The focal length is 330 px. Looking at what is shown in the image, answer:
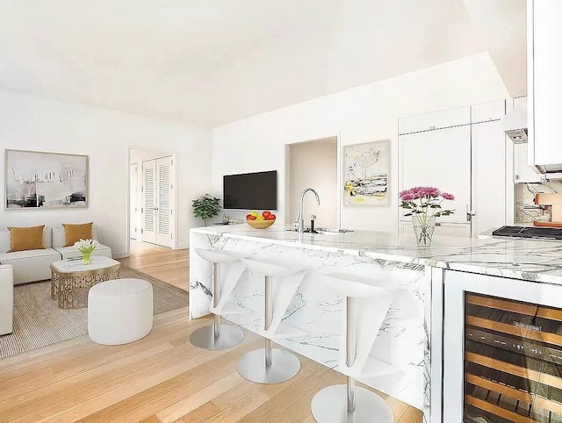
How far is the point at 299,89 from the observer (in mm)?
5023

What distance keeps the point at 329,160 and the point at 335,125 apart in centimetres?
202

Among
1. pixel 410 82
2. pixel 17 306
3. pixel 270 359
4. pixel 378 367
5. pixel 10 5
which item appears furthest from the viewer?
pixel 410 82

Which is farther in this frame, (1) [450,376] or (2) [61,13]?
(2) [61,13]

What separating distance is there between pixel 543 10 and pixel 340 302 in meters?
1.75

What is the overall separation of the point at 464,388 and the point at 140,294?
2.34 metres

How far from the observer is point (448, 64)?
3.97 meters

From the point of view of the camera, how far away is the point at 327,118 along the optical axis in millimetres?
5316

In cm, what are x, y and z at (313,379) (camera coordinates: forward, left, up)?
(214, -21, -109)

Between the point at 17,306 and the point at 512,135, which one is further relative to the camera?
the point at 17,306

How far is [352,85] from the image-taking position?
189 inches

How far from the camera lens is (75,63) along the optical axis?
4.10 m

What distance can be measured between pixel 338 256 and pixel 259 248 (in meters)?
0.77

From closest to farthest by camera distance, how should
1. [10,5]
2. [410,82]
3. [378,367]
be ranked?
[378,367]
[10,5]
[410,82]

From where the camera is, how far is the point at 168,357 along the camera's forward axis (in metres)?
2.42

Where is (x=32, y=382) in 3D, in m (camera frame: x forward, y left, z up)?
(2.09, 1.56, -1.08)

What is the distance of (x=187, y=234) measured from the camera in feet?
24.3

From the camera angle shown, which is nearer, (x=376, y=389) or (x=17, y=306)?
(x=376, y=389)

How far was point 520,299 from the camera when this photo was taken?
120 cm

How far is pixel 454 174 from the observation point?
12.7 ft

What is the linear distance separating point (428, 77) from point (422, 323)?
345cm

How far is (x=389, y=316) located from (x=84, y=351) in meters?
2.25

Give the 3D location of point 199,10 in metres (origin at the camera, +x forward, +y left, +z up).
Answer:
(2.93, 0.72, 1.78)
